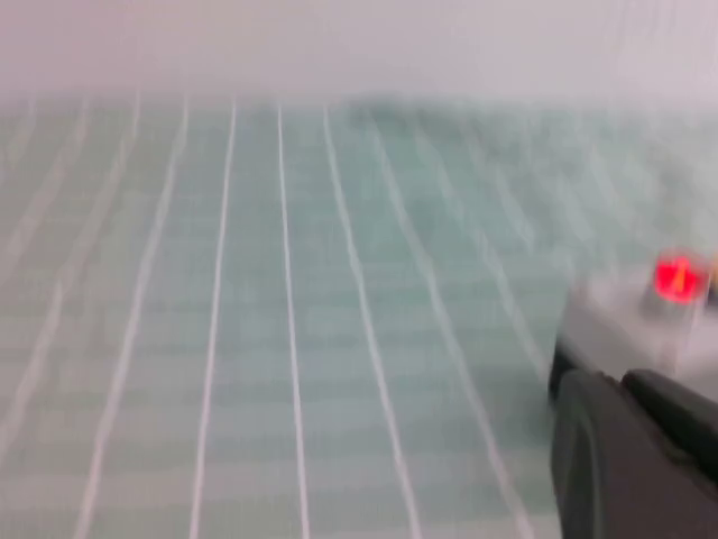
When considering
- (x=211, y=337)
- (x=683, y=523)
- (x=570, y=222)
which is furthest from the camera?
(x=570, y=222)

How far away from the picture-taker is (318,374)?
40.1 centimetres

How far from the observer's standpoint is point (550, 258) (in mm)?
508

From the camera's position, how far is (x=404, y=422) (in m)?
0.367

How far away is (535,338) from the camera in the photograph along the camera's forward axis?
0.429m

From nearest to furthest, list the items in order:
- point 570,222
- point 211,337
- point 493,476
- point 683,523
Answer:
point 683,523
point 493,476
point 211,337
point 570,222

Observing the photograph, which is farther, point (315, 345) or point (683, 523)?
point (315, 345)

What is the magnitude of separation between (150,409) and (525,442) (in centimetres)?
20.3

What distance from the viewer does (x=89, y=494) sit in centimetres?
32.9

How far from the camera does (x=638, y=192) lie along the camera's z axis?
1.963 feet

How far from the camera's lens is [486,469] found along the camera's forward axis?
34.0 centimetres

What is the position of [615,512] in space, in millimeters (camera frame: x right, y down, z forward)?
(29, 25, 74)

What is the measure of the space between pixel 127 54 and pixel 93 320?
37.0cm

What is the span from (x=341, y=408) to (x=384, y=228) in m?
0.206

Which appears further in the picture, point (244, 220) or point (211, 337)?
point (244, 220)

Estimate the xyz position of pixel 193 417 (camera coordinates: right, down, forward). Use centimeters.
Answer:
(-8.6, 7.6, 37.2)

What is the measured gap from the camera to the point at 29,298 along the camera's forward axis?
0.466 m

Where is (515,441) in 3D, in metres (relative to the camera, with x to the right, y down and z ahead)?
(0.085, 0.085, 0.356)

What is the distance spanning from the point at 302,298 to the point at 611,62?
48.6cm

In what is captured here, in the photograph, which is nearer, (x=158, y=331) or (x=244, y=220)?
(x=158, y=331)

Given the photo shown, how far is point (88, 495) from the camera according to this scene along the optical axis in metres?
0.328

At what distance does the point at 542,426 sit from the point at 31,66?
0.622 metres
